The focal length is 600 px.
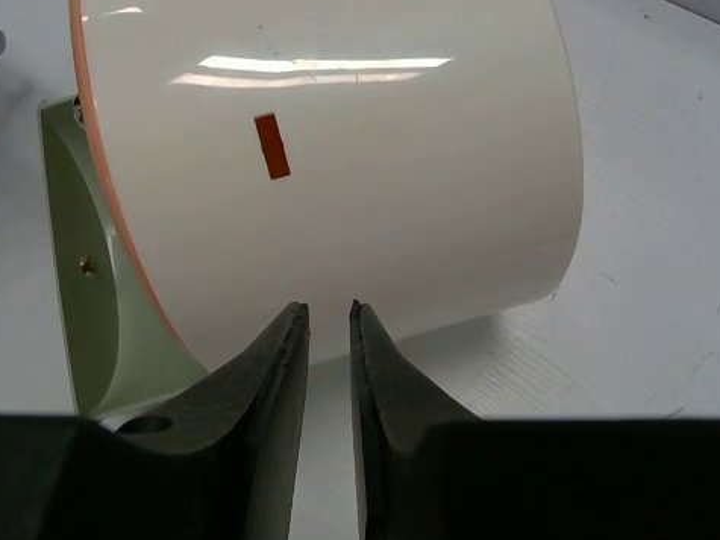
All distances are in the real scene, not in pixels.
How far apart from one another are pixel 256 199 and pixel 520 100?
0.098 meters

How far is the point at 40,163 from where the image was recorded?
0.492 meters

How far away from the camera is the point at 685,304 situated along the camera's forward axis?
0.406 m

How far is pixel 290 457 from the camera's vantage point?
0.114 meters

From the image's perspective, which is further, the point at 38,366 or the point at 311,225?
the point at 38,366

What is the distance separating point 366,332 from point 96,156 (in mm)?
132

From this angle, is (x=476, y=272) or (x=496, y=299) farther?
(x=496, y=299)

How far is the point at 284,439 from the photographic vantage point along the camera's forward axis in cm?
10.3

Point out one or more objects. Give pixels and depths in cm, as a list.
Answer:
- cabinet (353, 106): 20.3 cm

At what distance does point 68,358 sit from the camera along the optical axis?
33.8 centimetres

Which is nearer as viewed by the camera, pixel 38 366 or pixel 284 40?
pixel 284 40

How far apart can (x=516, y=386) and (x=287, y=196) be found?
25.7 centimetres

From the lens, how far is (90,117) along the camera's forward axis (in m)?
0.202

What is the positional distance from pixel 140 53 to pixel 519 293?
182mm

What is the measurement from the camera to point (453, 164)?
21.1 cm

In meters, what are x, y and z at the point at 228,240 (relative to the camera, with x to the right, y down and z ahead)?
(-0.047, -0.011, 0.210)

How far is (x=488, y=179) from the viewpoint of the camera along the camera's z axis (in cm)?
21.5

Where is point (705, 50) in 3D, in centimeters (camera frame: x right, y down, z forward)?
(27.0, -17.1, 45.7)
